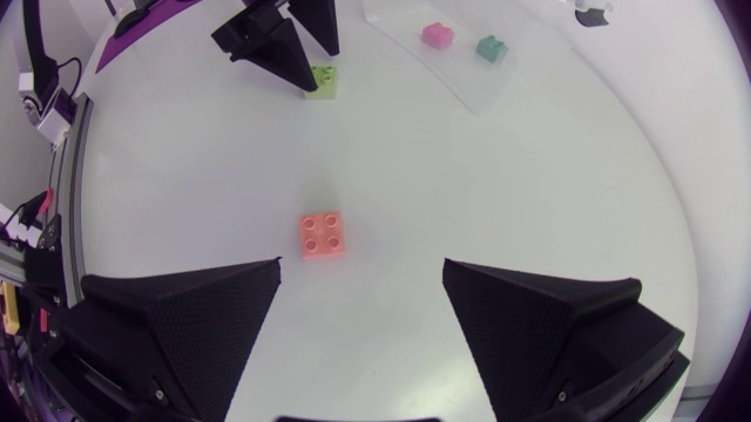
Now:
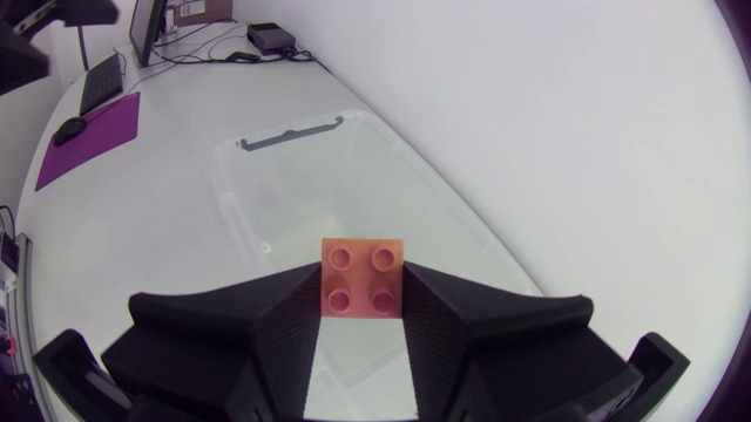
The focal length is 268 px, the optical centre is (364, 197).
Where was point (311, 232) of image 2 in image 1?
[412, 11]
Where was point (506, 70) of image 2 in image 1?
out of view
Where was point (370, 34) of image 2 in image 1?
out of view
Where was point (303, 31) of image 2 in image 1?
out of view
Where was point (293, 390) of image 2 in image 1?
on the gripper
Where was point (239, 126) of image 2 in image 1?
out of view
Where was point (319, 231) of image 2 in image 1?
[419, 11]
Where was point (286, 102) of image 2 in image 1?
out of view
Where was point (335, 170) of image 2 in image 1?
out of view
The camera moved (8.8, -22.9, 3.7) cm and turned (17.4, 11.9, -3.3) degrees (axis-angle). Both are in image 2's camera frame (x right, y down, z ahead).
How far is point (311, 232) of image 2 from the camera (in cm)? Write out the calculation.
Match in image 1: (412, 11)
Lens distortion: too large to triangulate
Depth by eye ≈ 39.0 cm
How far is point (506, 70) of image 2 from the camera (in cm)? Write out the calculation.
Match in image 1: out of view, so can't triangulate
Depth by eye ≈ 36.2 cm
